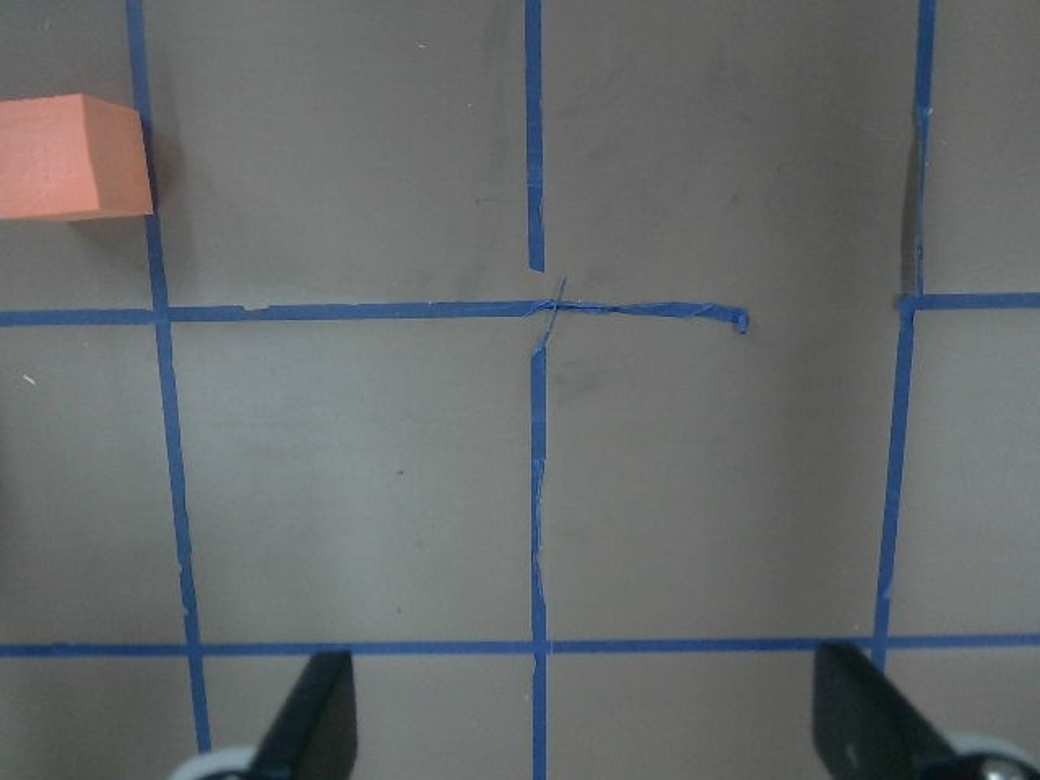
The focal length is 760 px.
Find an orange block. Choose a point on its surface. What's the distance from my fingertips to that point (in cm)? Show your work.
Where the fingertips would meet: pixel (578, 662), depth ≈ 16.0 cm
Orange block: pixel (70, 147), depth ≈ 42.0 cm
Forward = object depth - fingertip depth = 42.0 - 16.0 = 26.0 cm
Right of the fingertips ≈ -26.4 cm
Down from the fingertips ≈ -19.3 cm
Total distance = sqrt(forward^2 + right^2 + down^2) = sqrt(26.0^2 + (-26.4)^2 + (-19.3)^2) = 41.8 cm
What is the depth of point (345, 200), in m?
0.480
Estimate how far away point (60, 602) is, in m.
0.539
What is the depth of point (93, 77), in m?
0.469
